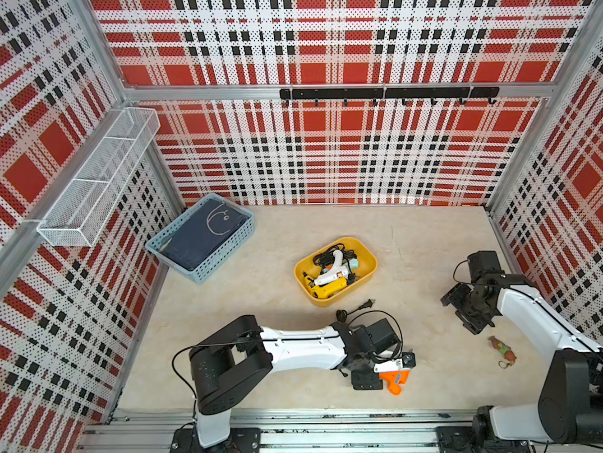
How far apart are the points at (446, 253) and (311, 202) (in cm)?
53.2
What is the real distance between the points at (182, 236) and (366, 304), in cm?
64.0
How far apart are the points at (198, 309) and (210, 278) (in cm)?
10.2
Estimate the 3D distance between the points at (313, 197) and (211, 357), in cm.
86.5
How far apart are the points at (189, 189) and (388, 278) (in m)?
0.785
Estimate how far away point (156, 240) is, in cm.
105.2
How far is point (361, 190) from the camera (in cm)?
126.4
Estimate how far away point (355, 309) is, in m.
0.965
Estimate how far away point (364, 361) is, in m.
0.646
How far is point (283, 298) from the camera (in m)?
0.986
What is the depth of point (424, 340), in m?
0.920
